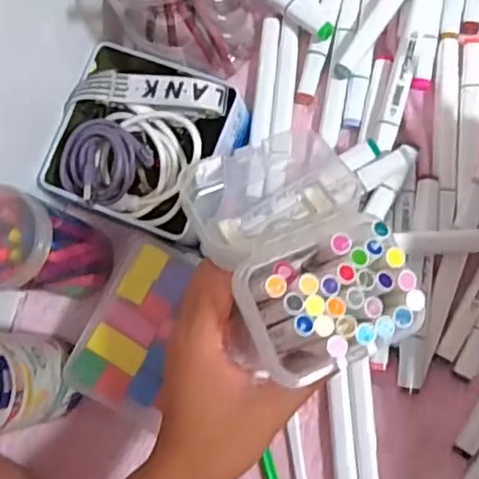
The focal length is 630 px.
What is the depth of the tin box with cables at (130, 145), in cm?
46.0
